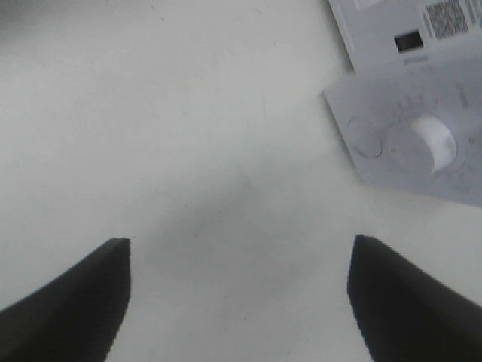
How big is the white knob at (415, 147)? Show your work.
Real size ≈ 3.7 cm
Edges: (394, 158), (449, 131)
Size in pixels = sqrt((449 - 394)^2 + (158 - 131)^2) = 61 px
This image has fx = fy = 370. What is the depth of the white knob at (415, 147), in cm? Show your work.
Depth = focal length * real size / size in pixels = 370 * 3.7 / 61 = 22.4 cm
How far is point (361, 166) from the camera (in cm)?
31.8
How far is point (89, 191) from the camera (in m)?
0.276
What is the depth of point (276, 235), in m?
0.327
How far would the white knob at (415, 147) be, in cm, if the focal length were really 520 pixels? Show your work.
Depth = focal length * real size / size in pixels = 520 * 3.7 / 61 = 31.5 cm
